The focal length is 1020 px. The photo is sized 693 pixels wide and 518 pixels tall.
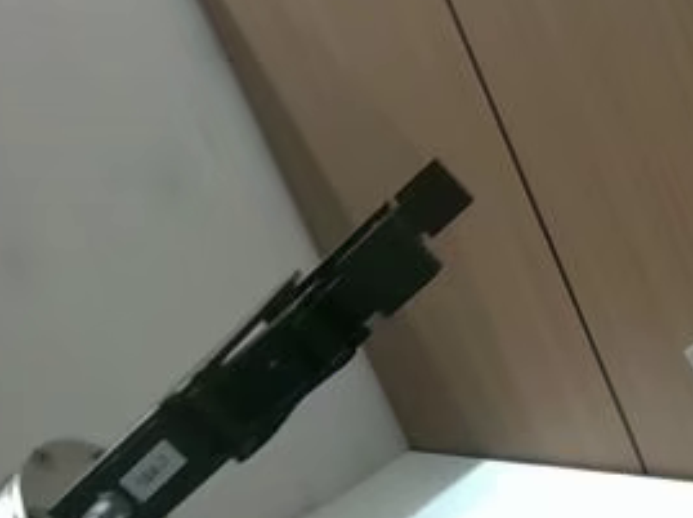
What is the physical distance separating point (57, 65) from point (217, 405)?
69.2 cm

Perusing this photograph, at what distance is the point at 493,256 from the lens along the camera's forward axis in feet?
2.551

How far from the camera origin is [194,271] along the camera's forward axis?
3.103 ft

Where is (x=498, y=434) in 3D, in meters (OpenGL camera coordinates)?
(0.136, -0.157, -0.892)

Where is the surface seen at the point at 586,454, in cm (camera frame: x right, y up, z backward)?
(19.2, -15.7, -78.9)

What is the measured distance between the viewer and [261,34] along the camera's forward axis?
3.022 ft

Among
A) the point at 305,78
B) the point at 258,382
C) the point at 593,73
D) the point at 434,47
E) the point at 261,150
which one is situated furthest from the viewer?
the point at 261,150

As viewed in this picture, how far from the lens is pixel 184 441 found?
29.3 cm

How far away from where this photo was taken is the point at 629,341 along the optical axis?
689mm

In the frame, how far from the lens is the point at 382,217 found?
27.7 cm

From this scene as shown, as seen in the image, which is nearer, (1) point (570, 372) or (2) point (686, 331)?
(2) point (686, 331)

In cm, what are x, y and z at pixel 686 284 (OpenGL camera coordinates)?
(21.4, -1.5, -61.9)

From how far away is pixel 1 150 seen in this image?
2.867 ft

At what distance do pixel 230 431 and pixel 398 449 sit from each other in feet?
2.587

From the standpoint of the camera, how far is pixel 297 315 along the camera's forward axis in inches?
10.70

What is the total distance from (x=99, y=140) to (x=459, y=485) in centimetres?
43.1

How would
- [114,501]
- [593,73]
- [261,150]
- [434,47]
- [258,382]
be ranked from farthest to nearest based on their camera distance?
[261,150] → [434,47] → [593,73] → [114,501] → [258,382]

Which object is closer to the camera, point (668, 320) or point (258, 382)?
point (258, 382)

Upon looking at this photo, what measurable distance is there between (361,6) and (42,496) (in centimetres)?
53.7

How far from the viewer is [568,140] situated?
655 millimetres

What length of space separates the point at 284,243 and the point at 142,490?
2.277 ft

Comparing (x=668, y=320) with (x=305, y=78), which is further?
(x=305, y=78)

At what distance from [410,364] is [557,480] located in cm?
21.9
